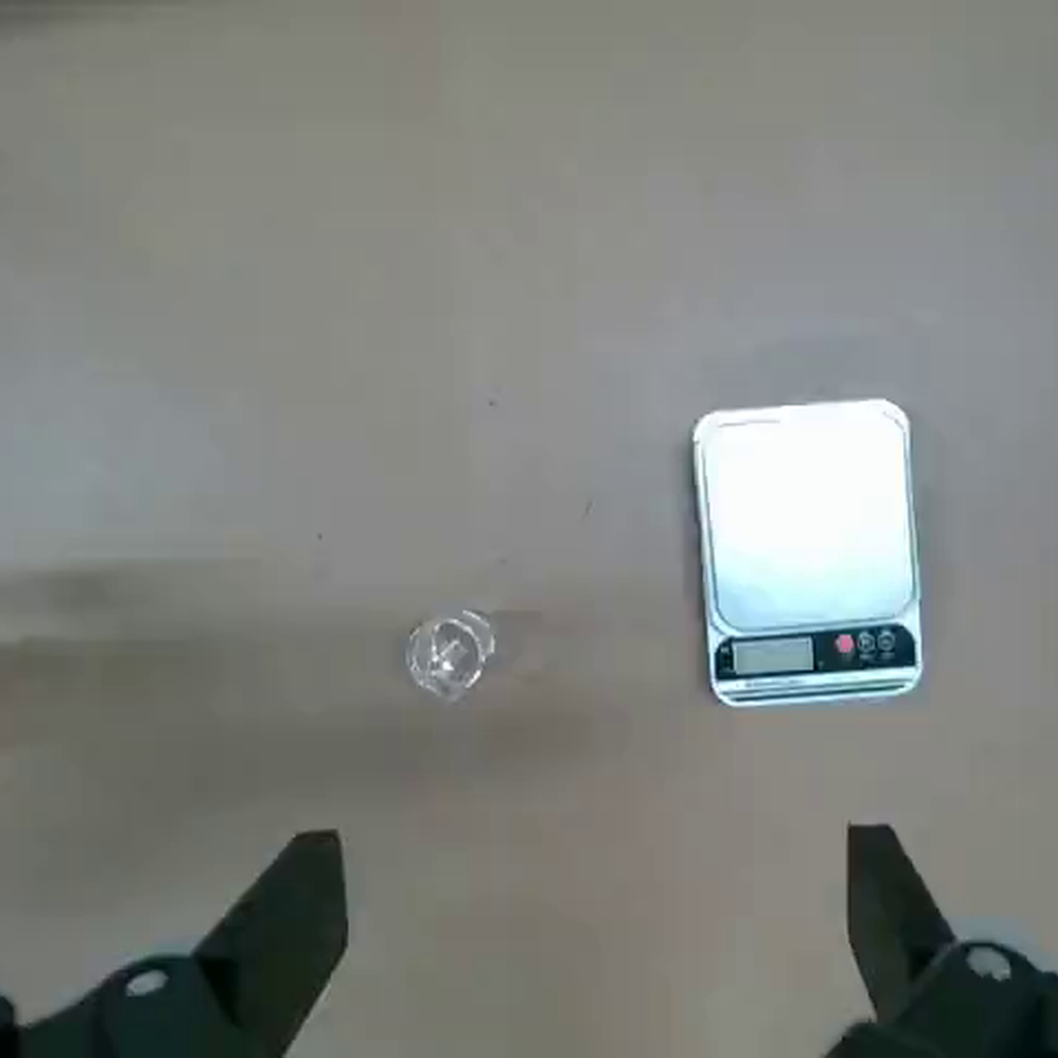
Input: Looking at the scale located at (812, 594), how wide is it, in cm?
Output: About 14.0 cm.
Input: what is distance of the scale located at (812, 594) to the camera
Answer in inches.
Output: Estimated at 22.6 in.
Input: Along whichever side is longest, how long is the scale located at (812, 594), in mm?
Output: Approximately 203 mm.
